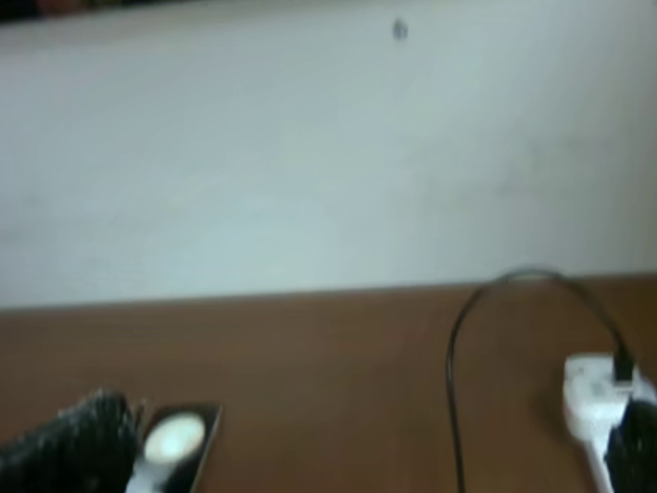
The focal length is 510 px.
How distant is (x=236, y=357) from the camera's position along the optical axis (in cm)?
64.2

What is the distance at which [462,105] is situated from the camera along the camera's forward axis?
602 millimetres

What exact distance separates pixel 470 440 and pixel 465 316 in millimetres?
204

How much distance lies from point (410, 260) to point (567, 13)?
36.0 cm

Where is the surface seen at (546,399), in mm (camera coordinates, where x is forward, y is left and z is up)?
(490, -218, -153)

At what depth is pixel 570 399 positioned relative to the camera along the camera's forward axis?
40.9cm

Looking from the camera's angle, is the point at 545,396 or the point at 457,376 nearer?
the point at 545,396

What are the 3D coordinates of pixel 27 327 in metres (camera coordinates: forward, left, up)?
(0.791, 0.438, -0.119)

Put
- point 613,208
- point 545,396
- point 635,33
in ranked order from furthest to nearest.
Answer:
point 613,208, point 635,33, point 545,396

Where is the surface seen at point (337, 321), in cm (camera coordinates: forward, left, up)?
(68.0, -1.4, -9.9)

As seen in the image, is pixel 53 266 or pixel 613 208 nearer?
pixel 613 208

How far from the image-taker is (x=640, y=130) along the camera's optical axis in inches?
22.83

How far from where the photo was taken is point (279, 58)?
61.1cm

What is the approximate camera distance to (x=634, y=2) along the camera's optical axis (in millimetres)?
524

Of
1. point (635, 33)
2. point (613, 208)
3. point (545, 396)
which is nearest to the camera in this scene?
point (545, 396)

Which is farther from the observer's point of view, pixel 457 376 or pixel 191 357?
pixel 191 357

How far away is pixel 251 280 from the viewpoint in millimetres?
755

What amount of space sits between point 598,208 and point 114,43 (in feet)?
2.097

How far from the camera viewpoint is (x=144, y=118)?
26.32 inches

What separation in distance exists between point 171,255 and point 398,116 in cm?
38.0

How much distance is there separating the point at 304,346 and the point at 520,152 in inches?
14.29

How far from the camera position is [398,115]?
0.619 m

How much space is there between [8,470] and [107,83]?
672 mm
